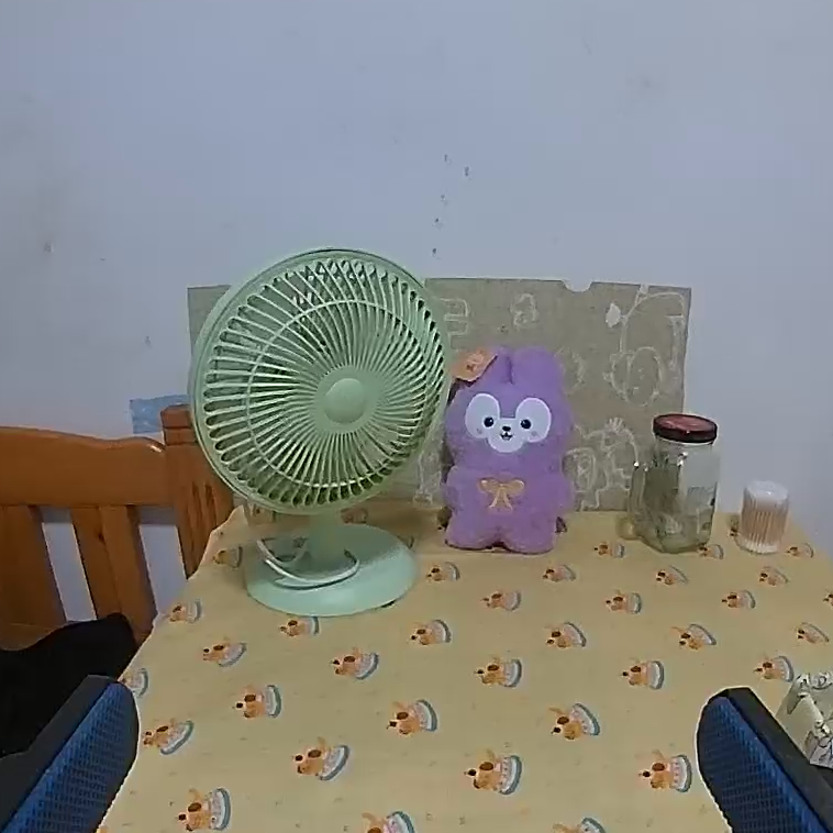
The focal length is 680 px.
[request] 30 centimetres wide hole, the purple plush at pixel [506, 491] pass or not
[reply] yes
